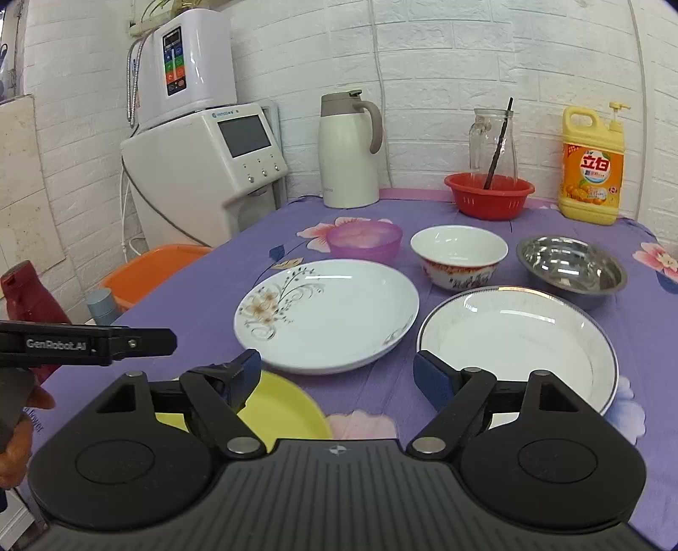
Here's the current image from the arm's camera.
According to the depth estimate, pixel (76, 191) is 686 millimeters from the camera.
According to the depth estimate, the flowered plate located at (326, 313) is 332 millimeters from the camera.
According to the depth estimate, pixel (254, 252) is 513 millimeters from the camera.
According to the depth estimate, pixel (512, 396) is 78 millimeters from the camera.
